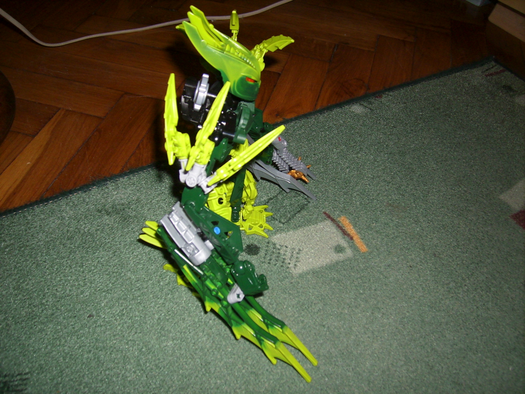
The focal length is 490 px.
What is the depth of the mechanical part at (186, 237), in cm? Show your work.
Edge pixels: (169, 213), (206, 260)
True span ≈ 4.2 cm
Span in pixels = sqrt((206 - 169)^2 + (260 - 213)^2) = 60 px
Distance from the camera = focal length * true span / span in pixels = 490 * 4.2 / 60 = 34.3 cm
